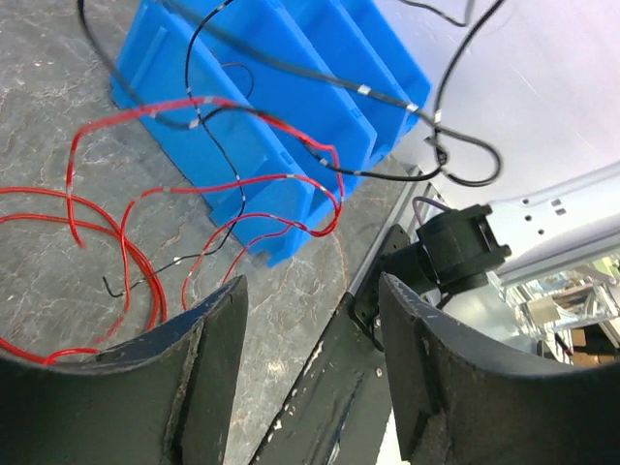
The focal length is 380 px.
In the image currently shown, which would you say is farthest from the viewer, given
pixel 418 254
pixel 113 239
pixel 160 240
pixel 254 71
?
pixel 418 254

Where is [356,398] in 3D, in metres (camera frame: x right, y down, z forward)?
(0.040, 0.165, 0.379)

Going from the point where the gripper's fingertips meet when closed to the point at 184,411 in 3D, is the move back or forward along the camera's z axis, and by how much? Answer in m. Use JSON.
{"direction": "back", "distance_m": 0.071}

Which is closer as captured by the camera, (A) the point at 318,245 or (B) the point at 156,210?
(B) the point at 156,210

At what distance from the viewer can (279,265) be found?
0.388 metres

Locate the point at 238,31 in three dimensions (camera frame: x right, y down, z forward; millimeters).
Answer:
(-81, -213, 397)

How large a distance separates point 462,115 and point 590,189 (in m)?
0.324

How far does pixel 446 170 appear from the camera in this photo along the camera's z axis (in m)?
0.709

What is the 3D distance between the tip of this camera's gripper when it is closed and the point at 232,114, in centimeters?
18.8

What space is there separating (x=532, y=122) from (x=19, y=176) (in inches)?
26.62

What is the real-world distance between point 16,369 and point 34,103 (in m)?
0.332

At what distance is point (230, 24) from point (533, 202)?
361 mm

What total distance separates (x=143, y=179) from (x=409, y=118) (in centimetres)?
48.6

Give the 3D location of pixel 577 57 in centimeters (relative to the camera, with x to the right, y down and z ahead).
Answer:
(38.1, -25.6, 54.7)

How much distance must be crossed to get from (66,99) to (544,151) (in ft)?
2.200

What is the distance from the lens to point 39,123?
28.5cm

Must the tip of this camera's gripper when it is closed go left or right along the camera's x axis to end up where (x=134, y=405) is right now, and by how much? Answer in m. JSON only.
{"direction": "left", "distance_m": 0.025}

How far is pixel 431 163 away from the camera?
2.355 feet

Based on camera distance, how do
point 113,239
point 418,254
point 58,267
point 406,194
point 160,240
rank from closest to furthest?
1. point 58,267
2. point 113,239
3. point 160,240
4. point 418,254
5. point 406,194

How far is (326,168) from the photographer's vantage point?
1.406 feet

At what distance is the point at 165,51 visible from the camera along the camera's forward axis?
28.7 cm

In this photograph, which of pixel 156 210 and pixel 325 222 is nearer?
pixel 156 210

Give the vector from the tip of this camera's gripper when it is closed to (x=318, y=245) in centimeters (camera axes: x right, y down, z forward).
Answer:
(0.5, -0.5, 29.2)

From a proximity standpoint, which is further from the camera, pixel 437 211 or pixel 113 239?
pixel 437 211

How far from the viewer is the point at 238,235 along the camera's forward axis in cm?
36.0

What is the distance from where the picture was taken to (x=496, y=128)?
64.1cm

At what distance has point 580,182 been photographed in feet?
1.239
